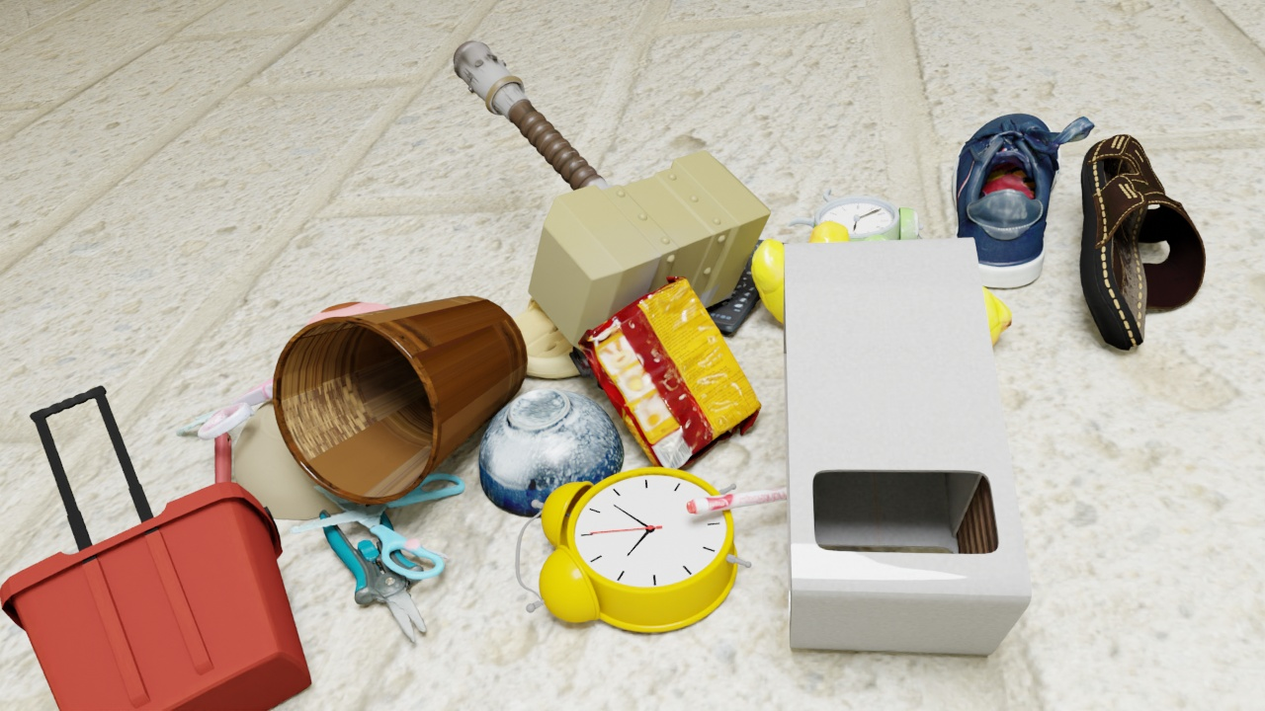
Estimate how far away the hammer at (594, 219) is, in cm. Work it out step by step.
Edges: (454, 62), (768, 218)
Real size across the line of sight ≈ 30.4 cm
Size in the image = √((768 - 454)² + (218 - 62)²) = 351 px
Focal length ≈ 910 px
Distance = focal length × real size / size in the image = 910 × 30.4 / 351 = 78.8 cm
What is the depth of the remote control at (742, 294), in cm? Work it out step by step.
Edges: (782, 243), (718, 326)
Real size across the line of sight ≈ 9.8 cm
Size in the image = √((782 - 718)² + (326 - 243)²) = 105 px
Distance = focal length × real size / size in the image = 910 × 9.8 / 105 = 84.9 cm
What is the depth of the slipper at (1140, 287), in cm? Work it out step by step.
Edges: (1096, 142), (1174, 310)
Real size across the line of sight ≈ 15.6 cm
Size in the image = √((1174 - 1096)² + (310 - 142)²) = 185 px
Distance = focal length × real size / size in the image = 910 × 15.6 / 185 = 76.7 cm
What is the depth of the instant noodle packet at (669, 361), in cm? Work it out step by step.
Edges: (626, 305), (713, 442)
Real size across the line of sight ≈ 12.1 cm
Size in the image = √((713 - 626)² + (442 - 305)²) = 162 px
Distance = focal length × real size / size in the image = 910 × 12.1 / 162 = 68.0 cm
